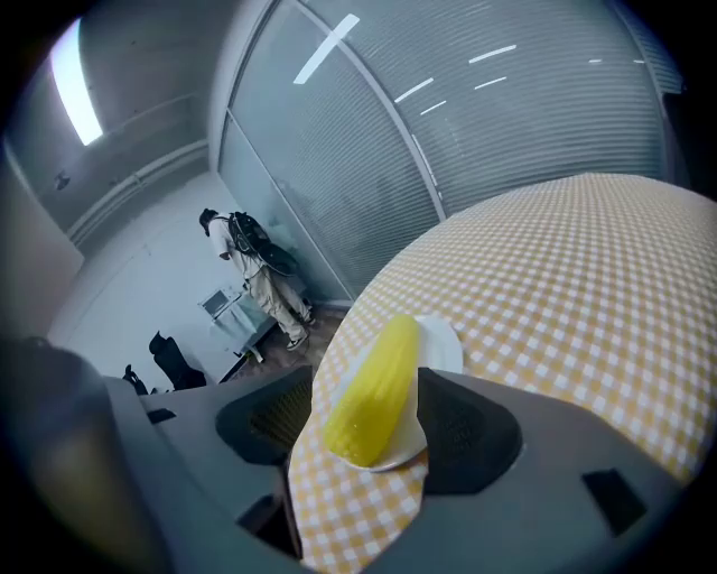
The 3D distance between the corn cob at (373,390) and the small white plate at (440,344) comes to 8 cm.
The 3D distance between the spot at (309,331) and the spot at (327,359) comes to 181 cm.
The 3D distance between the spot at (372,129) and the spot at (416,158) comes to 25 cm.
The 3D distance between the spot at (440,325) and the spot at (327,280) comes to 170 cm.
